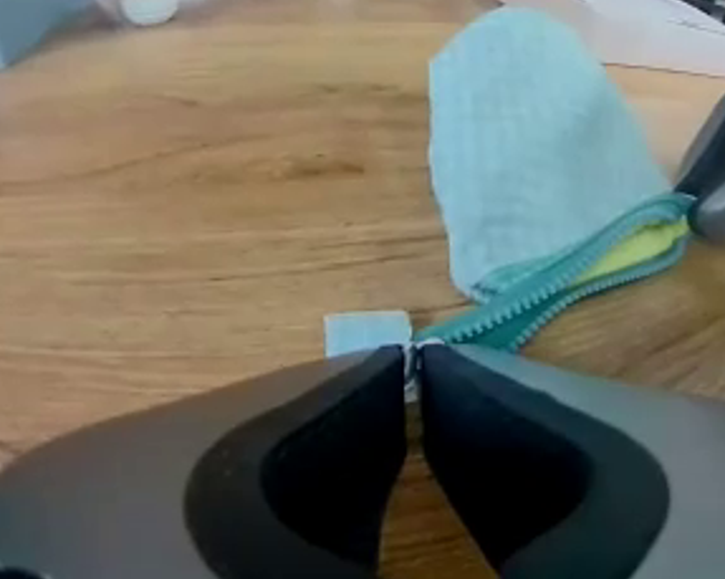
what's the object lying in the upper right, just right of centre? It looks like a small fabric pouch with its opening partly undone.
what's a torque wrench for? It tightens bolts or nuts to a set torque.
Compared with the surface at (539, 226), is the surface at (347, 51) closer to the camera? No
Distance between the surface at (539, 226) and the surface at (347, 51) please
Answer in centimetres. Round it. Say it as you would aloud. Twenty-four centimetres
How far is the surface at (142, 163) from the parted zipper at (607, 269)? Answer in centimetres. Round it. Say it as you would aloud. Twenty-four centimetres
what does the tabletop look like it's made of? It looks like wood, or a wood-grain finish.
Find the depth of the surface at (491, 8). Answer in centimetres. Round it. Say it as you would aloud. Forty centimetres
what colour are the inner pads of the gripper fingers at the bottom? They're black.
